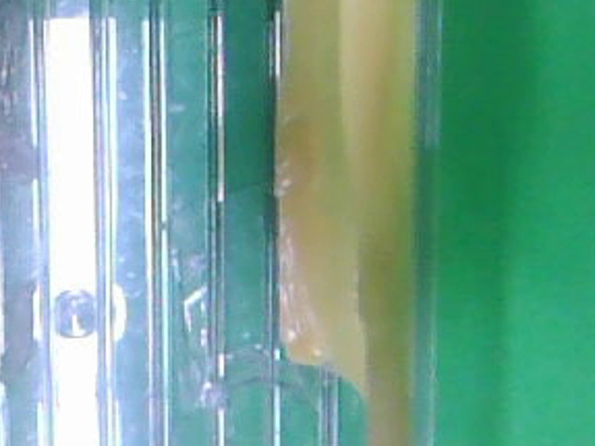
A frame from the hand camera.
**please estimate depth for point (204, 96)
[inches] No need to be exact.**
8

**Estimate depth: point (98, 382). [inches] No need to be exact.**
8

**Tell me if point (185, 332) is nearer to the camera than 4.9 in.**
no

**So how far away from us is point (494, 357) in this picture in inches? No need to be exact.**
8

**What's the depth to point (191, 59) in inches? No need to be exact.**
8

